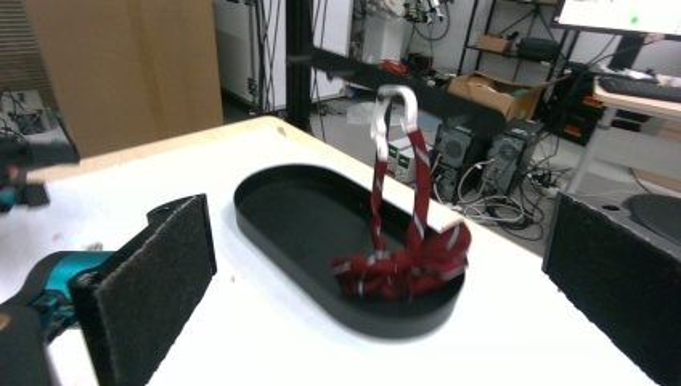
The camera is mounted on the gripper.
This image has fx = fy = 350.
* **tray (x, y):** (273, 217)
